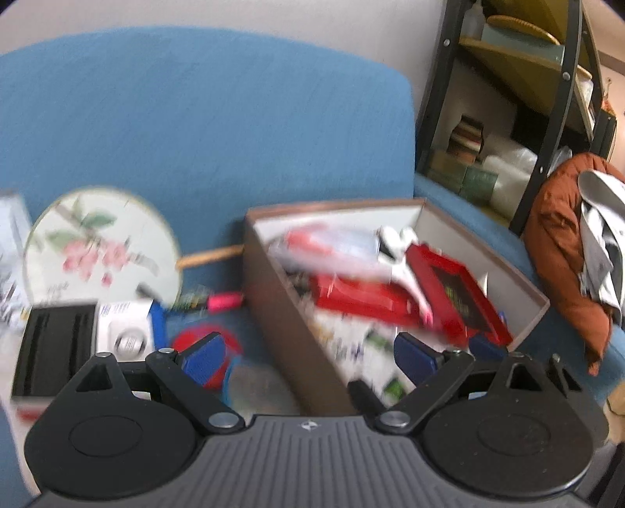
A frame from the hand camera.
estimated depth of the round floral fan located at (98, 246): 9.8 inches
estimated depth of the spot at pixel (291, 168): 13.4 inches
estimated depth of the pink marker located at (225, 301): 13.3 inches
estimated depth of the plastic packet located at (332, 246): 10.4 inches
estimated depth of the white-blue carton located at (125, 328): 9.4 inches
estimated depth of the spot at pixel (169, 83): 9.3 inches
the brown cardboard box located at (281, 313) range from camera: 9.4 inches
